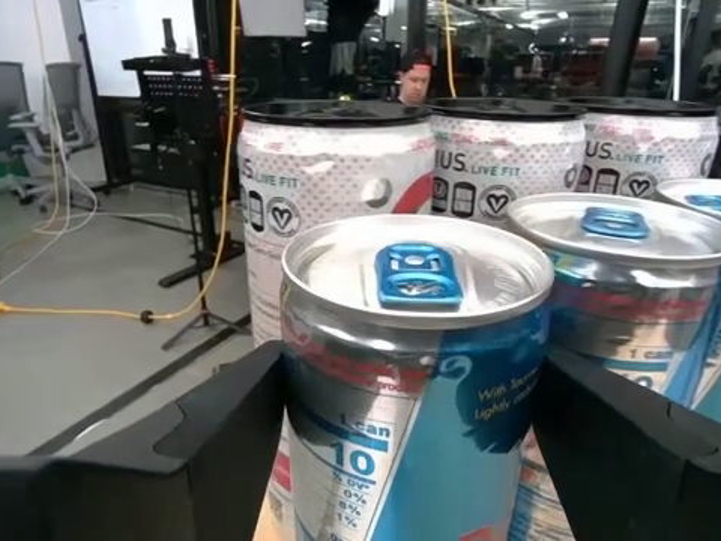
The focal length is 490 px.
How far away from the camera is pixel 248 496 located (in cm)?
7.9

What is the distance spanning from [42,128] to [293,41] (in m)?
2.096

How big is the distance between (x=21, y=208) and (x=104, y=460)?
4575mm

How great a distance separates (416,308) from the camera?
0.259 ft

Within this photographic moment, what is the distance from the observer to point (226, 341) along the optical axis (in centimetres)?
215.0

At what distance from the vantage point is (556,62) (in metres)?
3.226

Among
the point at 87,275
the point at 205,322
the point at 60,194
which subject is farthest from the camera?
the point at 60,194

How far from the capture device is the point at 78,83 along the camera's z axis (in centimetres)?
374.0

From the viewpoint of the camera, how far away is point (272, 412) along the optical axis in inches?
3.60

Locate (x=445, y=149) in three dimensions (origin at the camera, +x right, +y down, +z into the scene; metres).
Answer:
(0.025, -0.036, 0.147)

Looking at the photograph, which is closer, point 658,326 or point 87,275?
point 658,326

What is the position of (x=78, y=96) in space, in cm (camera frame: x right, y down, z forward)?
(-220.2, -135.5, 375.1)

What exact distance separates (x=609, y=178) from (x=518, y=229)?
0.075 metres

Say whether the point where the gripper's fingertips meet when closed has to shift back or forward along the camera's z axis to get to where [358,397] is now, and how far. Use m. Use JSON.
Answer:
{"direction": "back", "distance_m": 0.028}

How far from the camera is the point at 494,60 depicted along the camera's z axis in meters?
3.338

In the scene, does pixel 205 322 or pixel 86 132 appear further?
pixel 86 132

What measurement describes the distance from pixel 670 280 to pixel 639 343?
0.015 metres

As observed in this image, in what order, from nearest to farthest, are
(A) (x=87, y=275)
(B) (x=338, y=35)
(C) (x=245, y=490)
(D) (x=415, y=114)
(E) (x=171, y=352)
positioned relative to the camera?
1. (C) (x=245, y=490)
2. (D) (x=415, y=114)
3. (E) (x=171, y=352)
4. (A) (x=87, y=275)
5. (B) (x=338, y=35)

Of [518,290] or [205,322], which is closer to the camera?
[518,290]

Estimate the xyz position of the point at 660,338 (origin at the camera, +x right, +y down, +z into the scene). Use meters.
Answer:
(0.064, 0.015, 0.103)

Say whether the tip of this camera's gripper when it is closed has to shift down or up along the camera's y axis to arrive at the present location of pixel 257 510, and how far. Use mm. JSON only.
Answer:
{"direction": "down", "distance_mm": 22}

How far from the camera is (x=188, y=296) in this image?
254.0 cm

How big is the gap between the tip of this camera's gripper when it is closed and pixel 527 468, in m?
0.047

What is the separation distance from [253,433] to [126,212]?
4128 mm

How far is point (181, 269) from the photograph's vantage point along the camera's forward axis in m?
2.853

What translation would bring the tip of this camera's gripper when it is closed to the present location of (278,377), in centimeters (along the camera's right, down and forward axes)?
(-2.5, 0.1, -1.6)

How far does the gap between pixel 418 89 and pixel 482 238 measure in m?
2.905
